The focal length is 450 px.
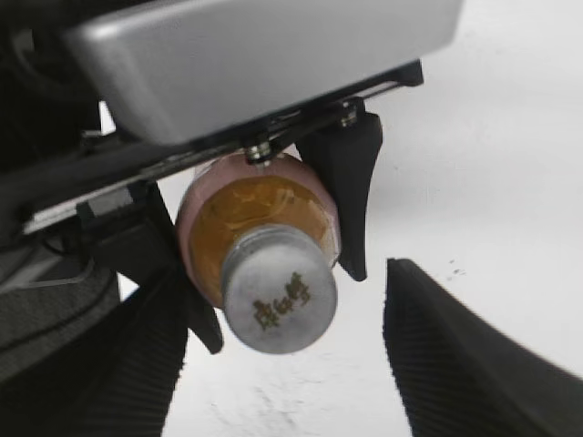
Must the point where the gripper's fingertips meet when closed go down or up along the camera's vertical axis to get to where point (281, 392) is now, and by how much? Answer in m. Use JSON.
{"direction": "down", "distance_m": 0.126}

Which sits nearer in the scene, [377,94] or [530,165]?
[377,94]

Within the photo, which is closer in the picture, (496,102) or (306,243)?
(306,243)

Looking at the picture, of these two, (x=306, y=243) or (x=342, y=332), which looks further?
(x=342, y=332)

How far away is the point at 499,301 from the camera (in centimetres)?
36.6

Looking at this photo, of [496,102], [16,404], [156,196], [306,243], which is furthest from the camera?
[496,102]

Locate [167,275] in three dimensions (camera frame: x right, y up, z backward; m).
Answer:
(-0.030, -0.017, -0.106)

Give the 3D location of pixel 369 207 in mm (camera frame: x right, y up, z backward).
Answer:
(57, -4, -339)

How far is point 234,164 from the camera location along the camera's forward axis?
0.511 ft

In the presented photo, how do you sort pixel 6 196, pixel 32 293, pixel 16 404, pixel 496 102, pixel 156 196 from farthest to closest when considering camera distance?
pixel 32 293, pixel 496 102, pixel 156 196, pixel 6 196, pixel 16 404

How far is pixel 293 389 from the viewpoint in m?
0.357

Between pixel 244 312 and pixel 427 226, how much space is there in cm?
26.5

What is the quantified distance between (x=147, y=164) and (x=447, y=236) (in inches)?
10.57

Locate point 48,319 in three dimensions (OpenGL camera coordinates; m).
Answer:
(-0.581, -0.279, -1.069)

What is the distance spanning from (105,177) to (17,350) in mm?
1170

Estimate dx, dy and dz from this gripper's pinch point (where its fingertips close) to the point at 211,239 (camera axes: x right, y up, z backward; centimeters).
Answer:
(-2.5, 1.3, -2.2)

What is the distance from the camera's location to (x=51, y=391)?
65 mm

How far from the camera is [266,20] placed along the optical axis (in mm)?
71

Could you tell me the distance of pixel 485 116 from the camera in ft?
1.107

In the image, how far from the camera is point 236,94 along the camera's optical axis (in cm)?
7.6

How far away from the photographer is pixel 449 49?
0.325 m

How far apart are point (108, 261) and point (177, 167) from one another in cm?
3.8

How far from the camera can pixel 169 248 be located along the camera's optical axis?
6.02 inches

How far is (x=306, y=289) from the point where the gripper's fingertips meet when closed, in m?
0.013

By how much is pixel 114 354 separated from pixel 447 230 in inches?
12.31

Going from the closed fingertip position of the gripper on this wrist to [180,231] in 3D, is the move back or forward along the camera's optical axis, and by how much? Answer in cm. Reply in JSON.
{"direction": "forward", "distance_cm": 3.4}
